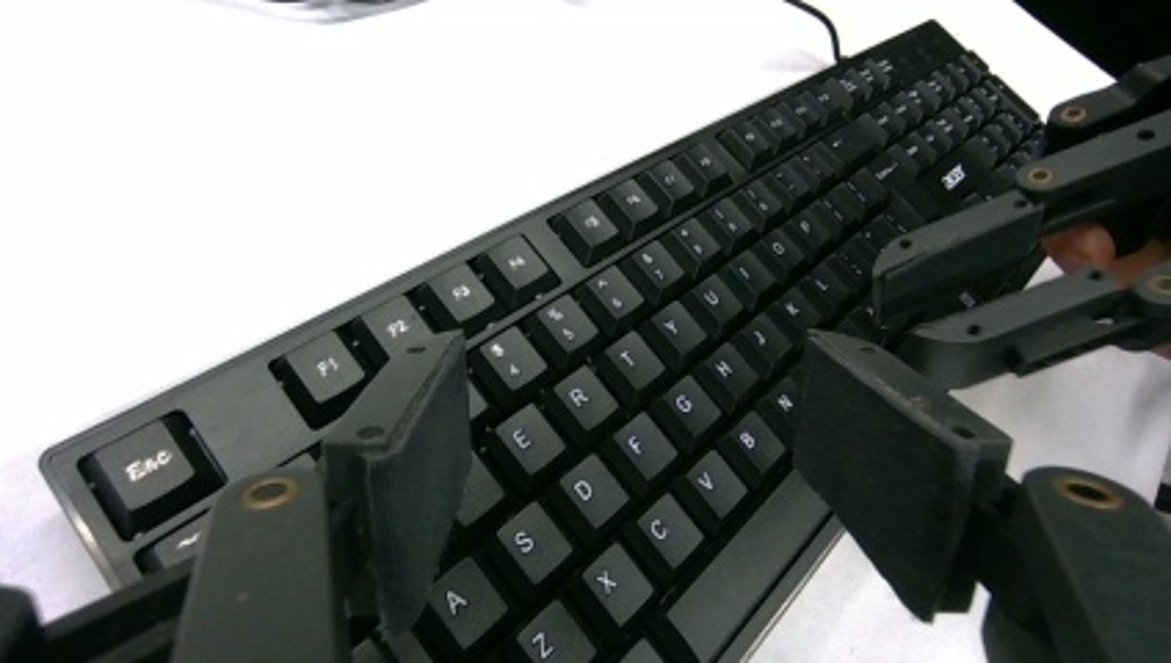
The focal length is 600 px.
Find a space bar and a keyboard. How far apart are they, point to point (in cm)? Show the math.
Space bar: at (708, 614), depth ~ 14.0 cm
Keyboard: at (636, 302), depth ~ 17.2 cm
Difference across the image ~ 7.6 cm
Depth difference = 17.2 - 14.0 = 3.2 cm
Total distance = sqrt(difference across the image**2 + depth difference**2) = sqrt(7.6**2 + 3.2**2) = 8.2 cm
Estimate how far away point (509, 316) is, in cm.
16.2
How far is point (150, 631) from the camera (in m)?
0.062
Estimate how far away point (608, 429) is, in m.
0.157
